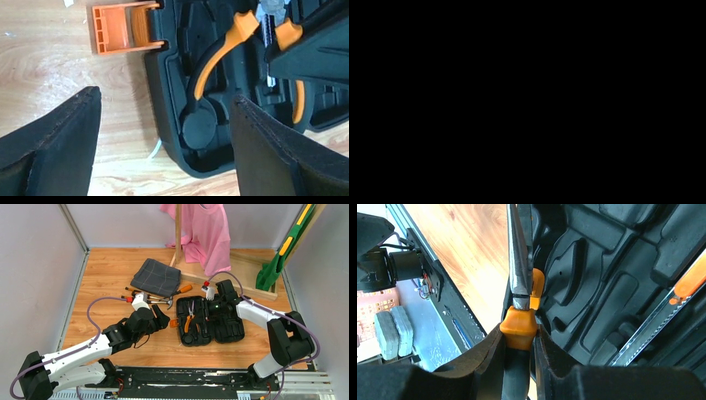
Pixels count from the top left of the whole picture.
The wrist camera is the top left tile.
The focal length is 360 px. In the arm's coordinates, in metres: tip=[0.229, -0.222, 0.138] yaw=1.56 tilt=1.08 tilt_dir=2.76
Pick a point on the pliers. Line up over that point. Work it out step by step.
Pliers: at (270, 8)
Going straight down, the gripper lands at: (66, 93)
Gap right in the image: about 0.111 m
Gap up in the image: about 0.062 m
Image right, in the arm's axes = (cos(yaw), sin(yaw)) = (cos(1.56), sin(1.56)) = (0.011, 1.000)
Image up, in the arm's axes = (-sin(yaw), cos(yaw)) = (-1.000, 0.011)
Move = gap right * image right + gap up * image up = 0.111 * (0.011, 1.000) + 0.062 * (-1.000, 0.011) = (-0.061, 0.112) m
Goal = tip + move = (0.229, -0.222) + (-0.061, 0.112) = (0.168, -0.110) m
Distance to move = sqrt((-0.061)^2 + 0.112^2) = 0.128 m
Already lined up (within 0.02 m)? 0.128 >= 0.02, so no
